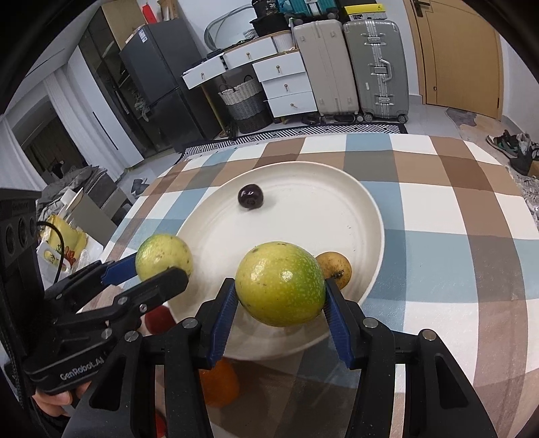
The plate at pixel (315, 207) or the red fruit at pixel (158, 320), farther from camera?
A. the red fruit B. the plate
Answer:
B. the plate
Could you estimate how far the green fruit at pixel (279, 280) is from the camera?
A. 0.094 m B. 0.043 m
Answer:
A. 0.094 m
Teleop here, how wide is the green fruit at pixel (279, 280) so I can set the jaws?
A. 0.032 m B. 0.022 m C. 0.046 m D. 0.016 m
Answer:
C. 0.046 m
